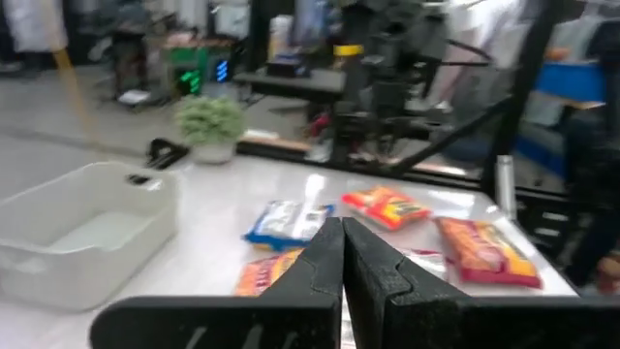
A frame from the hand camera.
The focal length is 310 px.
Input: How far does pixel (210,170) sit from pixel (211,173)? I need it in cm.
Output: About 1.6 centimetres.
Input: Would pixel (211,173) be farther from the viewpoint than pixel (266,68)?
Output: No.
Input: Which one's further back, pixel (210,170) or pixel (513,187)?
Output: Pixel (513,187).
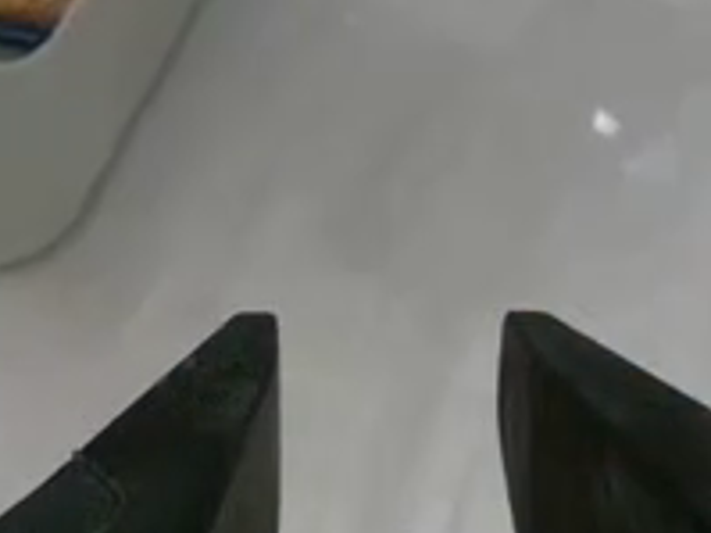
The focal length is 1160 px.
Input: How far does pixel (526,323) sit from pixel (155,134)? I need it in cm.
Output: About 21.9 centimetres.
Input: Would pixel (155,134) be farther from the viewpoint than pixel (526,323)?
Output: Yes.
Input: Which one's further back, pixel (226,345) or pixel (280,180)?
Output: Pixel (280,180).
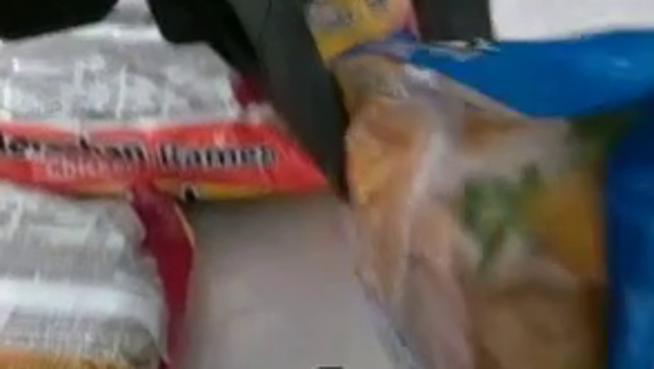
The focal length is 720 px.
Input: How far does pixel (610,338) sit from pixel (96,116)? I need it in cm.
Output: About 20.5 centimetres.
Input: Would pixel (10,23) be farther from the viewpoint than pixel (610,338)?
Output: Yes.
Input: Which one's further back, pixel (506,305) or pixel (81,358)?
Output: Pixel (81,358).
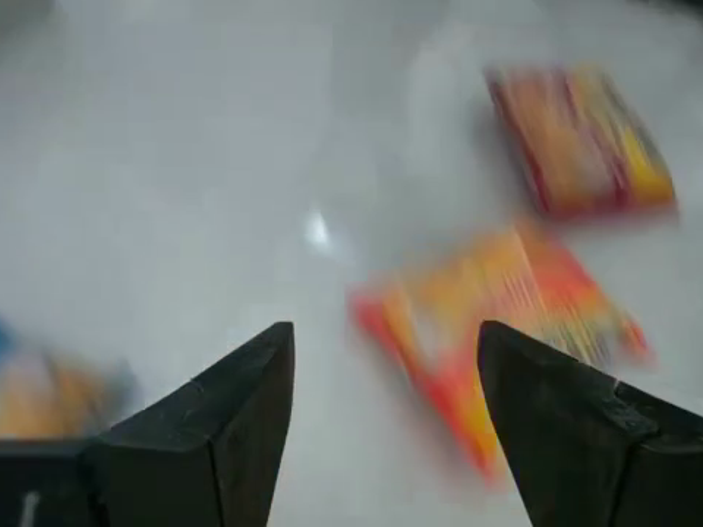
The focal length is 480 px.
Input: How far does pixel (235,246) sit from pixel (662,371)? I need it in cm.
Output: About 28.5 centimetres.
Input: Would pixel (40,331) be farther from the viewpoint than pixel (387,150)?
Output: No.
Input: Which one's further back, pixel (280,185) or pixel (564,456)?
Output: Pixel (280,185).
